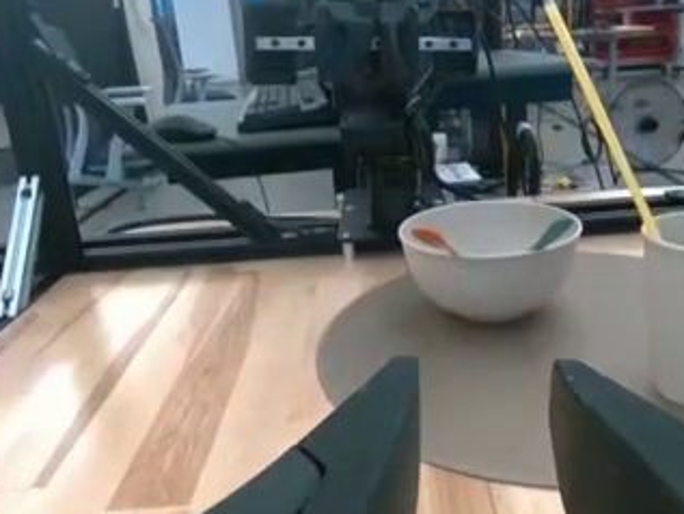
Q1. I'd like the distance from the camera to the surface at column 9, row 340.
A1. Depth: 63.2 centimeters.

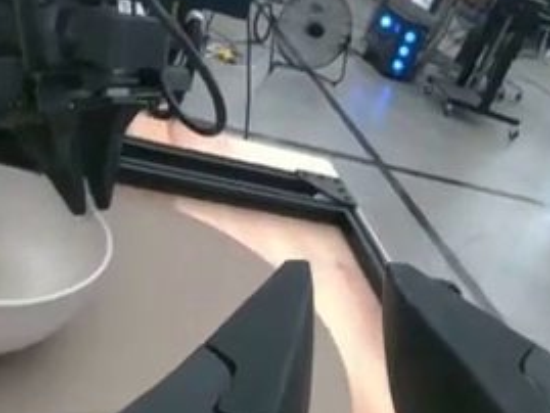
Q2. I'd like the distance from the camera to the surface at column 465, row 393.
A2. Depth: 7.2 centimeters.

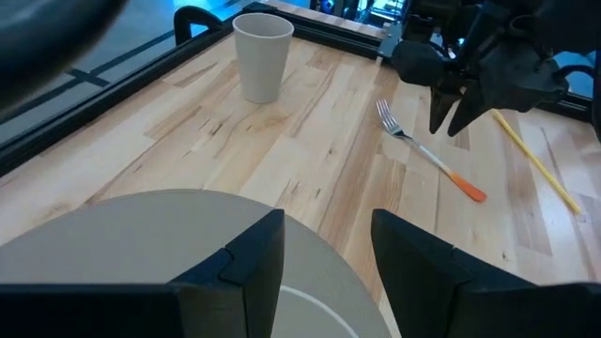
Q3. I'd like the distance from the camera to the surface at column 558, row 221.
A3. Depth: 38.2 centimeters.

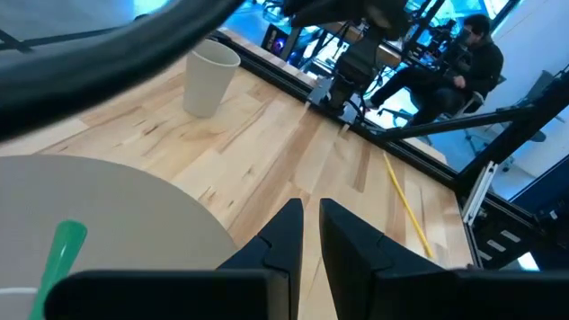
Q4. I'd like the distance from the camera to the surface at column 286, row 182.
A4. Depth: 47.3 centimeters.

